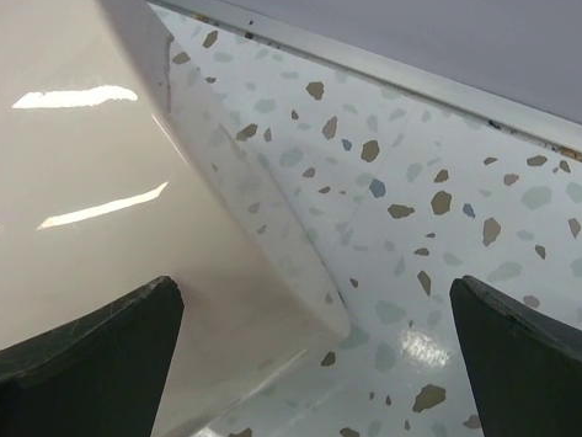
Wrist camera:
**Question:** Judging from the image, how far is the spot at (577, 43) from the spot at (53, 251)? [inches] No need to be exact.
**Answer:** Best guess: 12 inches.

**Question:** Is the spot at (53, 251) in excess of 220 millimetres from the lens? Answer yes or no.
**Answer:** no

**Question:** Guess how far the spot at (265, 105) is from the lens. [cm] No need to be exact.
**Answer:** Its depth is about 43 centimetres.

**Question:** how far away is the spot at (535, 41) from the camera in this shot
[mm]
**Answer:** 303 millimetres from the camera.

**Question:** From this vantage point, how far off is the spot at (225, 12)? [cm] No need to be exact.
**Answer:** Close to 49 centimetres.

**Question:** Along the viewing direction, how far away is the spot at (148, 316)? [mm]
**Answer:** Roughly 123 millimetres from the viewpoint.

